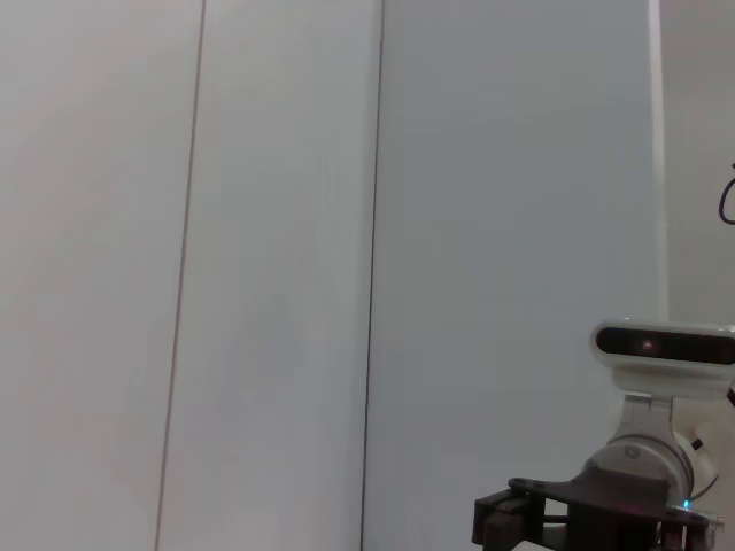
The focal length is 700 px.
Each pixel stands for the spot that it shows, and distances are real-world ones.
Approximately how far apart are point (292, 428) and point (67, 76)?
1.407ft

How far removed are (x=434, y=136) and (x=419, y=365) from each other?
29.9 cm

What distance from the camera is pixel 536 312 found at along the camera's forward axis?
0.813 metres

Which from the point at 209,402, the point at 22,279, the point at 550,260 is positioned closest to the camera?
the point at 22,279

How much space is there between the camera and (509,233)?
2.770 ft

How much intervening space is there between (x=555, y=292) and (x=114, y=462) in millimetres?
501

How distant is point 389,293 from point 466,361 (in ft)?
0.455

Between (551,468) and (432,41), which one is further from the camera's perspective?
(432,41)

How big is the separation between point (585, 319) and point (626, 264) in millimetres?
75

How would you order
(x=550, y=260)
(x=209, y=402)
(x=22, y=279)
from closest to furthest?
1. (x=22, y=279)
2. (x=209, y=402)
3. (x=550, y=260)

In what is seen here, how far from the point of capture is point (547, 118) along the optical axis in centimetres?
84.1

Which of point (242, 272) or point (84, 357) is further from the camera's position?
point (242, 272)

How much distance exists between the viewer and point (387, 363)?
0.903 meters

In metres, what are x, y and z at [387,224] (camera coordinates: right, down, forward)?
(0.037, -0.072, 0.932)

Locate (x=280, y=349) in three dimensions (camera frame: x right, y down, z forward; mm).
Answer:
(-87, 78, 770)

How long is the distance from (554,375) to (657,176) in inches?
9.73

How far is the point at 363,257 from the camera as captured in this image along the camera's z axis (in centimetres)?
92.5

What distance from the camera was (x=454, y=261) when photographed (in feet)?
2.872

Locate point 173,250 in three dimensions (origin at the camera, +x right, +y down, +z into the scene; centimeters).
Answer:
(-17.0, -2.5, 64.0)

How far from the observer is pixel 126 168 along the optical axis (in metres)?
0.597

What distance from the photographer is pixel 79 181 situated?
557mm

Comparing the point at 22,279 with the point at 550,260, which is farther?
the point at 550,260

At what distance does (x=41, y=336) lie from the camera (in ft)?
1.725
